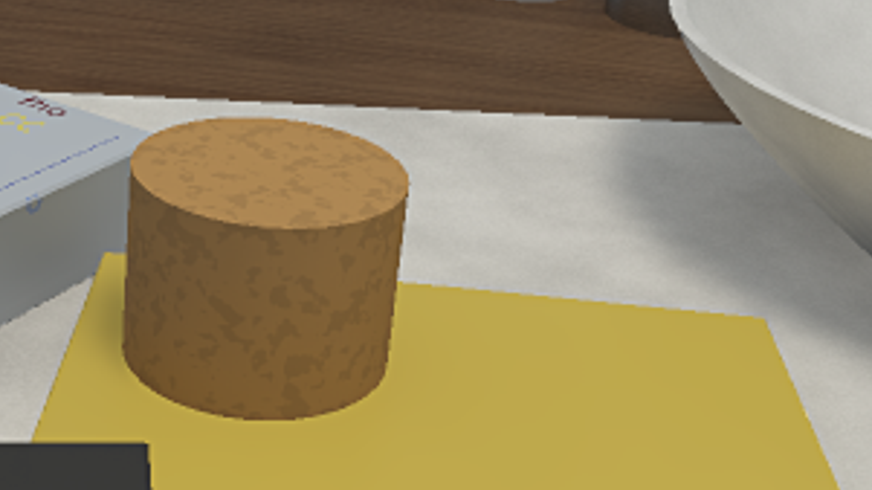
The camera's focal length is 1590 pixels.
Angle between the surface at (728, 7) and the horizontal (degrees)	49 degrees
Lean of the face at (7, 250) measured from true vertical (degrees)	0 degrees
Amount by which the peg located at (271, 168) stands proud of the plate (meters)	0.036 meters
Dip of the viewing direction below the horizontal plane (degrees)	25 degrees
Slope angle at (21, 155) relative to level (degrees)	0 degrees
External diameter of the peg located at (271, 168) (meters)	0.048 meters
